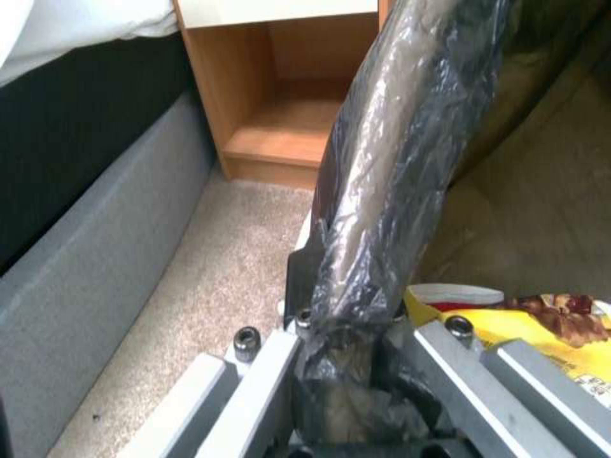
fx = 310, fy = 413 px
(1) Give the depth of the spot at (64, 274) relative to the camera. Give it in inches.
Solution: 18.6 inches
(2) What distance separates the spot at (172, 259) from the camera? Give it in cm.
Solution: 69.3 centimetres
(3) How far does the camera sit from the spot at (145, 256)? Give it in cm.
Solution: 61.9 centimetres
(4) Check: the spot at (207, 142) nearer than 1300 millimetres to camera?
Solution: Yes
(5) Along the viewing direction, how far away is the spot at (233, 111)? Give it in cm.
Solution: 79.2 centimetres
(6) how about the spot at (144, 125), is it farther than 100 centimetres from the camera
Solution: No
